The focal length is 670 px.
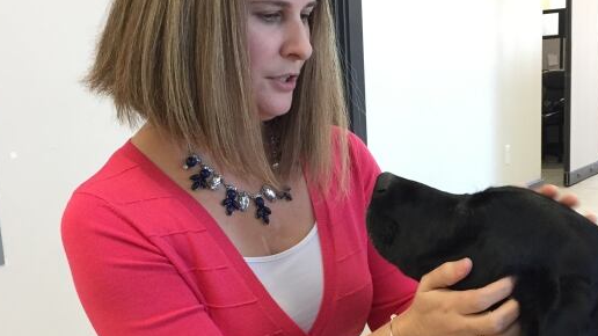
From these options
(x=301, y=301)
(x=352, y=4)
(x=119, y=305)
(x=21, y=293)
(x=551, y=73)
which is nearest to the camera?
(x=119, y=305)

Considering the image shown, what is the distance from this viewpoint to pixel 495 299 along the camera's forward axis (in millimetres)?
768

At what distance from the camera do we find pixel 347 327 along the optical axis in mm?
1124

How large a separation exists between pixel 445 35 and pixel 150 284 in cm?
328

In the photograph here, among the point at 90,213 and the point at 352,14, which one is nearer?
the point at 90,213

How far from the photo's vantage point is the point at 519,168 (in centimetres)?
511

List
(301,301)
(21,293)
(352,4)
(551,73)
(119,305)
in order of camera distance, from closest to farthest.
(119,305) < (301,301) < (21,293) < (352,4) < (551,73)

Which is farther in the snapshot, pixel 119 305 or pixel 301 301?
pixel 301 301

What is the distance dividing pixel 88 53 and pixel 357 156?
43.2 inches

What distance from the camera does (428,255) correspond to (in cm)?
98

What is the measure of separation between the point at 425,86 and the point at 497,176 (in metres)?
1.39

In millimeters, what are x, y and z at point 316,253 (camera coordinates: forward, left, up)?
(1085, -29, -137)

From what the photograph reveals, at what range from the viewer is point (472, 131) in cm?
429

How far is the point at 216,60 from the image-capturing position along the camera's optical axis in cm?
94

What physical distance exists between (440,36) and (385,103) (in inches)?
31.8

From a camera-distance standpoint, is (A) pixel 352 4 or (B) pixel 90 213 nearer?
(B) pixel 90 213

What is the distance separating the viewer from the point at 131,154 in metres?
1.01

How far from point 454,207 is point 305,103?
326 mm

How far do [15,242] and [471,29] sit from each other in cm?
317

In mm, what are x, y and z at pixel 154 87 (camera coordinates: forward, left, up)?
(964, 202, 113)

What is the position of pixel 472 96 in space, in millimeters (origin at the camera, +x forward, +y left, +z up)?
(4281, -1114, 458)

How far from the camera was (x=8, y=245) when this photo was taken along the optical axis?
187 centimetres

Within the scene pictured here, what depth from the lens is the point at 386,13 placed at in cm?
322
